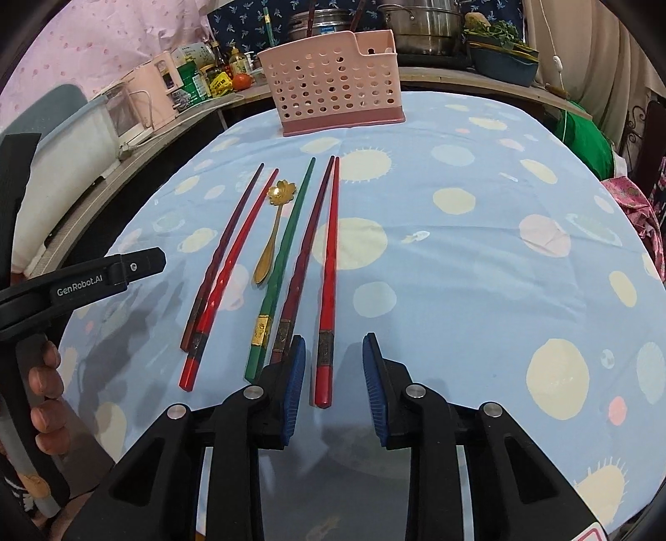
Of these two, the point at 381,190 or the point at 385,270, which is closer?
the point at 385,270

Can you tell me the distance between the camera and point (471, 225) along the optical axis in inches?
6.46

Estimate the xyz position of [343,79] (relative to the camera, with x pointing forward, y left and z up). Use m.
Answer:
(0.267, -0.011, 0.265)

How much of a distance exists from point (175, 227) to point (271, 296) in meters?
0.185

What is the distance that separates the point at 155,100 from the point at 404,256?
0.844 meters

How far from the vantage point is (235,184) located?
275 mm

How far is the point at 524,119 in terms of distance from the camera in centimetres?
30.4

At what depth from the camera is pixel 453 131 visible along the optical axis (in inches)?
10.45

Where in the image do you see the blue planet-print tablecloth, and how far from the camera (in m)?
(458, 271), 0.145 m

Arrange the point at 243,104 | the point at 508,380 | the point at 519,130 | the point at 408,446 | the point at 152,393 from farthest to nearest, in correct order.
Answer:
the point at 243,104
the point at 519,130
the point at 152,393
the point at 508,380
the point at 408,446

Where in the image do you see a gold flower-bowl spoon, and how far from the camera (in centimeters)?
(271, 246), 19.0 centimeters

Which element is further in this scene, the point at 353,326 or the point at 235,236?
the point at 235,236

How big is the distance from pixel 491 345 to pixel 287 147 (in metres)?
0.324

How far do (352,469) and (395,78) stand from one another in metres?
0.395

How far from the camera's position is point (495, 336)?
11.5cm

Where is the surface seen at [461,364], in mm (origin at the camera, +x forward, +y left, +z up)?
(111, -62, -42)

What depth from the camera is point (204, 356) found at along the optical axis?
0.142 m

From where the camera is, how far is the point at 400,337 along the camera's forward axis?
0.420ft

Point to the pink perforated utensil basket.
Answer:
(337,83)

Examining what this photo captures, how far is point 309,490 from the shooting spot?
8.8cm
